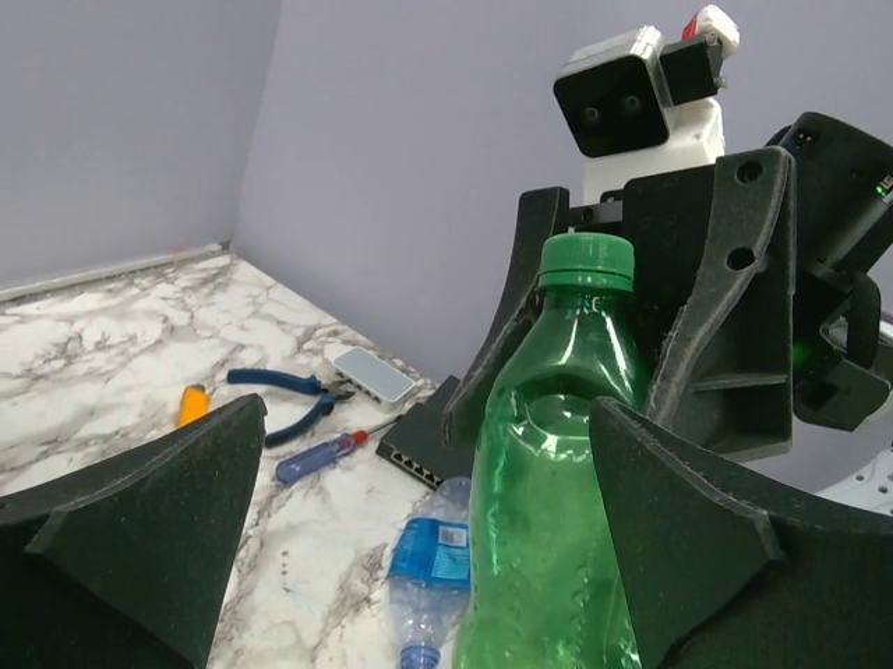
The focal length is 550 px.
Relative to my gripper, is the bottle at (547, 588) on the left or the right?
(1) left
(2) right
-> 2
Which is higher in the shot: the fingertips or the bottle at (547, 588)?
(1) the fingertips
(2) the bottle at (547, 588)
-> 1
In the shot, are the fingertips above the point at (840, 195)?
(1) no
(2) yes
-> 1
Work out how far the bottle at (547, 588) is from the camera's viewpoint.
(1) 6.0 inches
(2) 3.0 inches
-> 1
